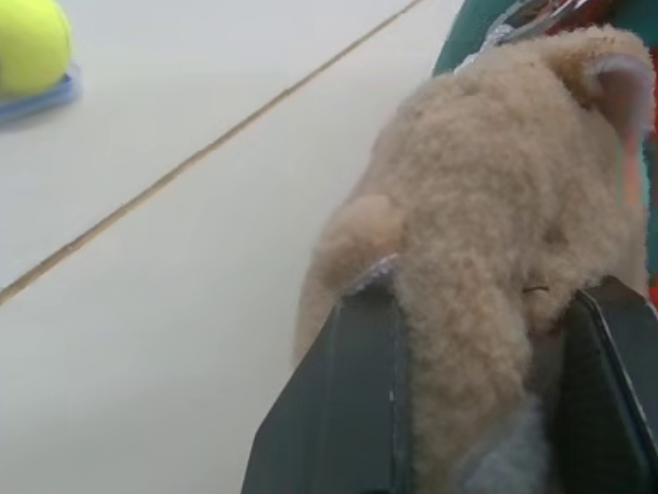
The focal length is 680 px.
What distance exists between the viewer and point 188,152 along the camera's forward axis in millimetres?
331

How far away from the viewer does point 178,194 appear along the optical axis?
0.311 meters

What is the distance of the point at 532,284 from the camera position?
0.078 meters

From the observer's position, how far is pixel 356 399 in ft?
0.213

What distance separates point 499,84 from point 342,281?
32 millimetres

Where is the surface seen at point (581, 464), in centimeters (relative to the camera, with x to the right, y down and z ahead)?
(2.7, 2.3, 7.0)

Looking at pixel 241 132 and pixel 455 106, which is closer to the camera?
pixel 455 106

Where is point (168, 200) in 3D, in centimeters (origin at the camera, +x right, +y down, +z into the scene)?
(-7.0, -2.1, 30.7)

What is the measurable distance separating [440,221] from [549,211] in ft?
0.044

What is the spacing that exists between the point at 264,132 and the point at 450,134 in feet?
0.886

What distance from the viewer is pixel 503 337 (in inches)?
2.92

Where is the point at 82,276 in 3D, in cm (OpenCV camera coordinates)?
(-9.6, 1.1, 27.4)

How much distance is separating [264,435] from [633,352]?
0.127 ft

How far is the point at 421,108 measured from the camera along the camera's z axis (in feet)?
0.292

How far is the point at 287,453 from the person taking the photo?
2.49 inches

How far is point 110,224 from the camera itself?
29.5cm

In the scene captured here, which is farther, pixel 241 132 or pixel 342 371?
pixel 241 132

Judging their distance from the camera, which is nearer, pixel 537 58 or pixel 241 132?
pixel 537 58

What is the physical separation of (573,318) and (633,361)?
1.0cm

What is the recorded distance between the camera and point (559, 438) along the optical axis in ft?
0.250
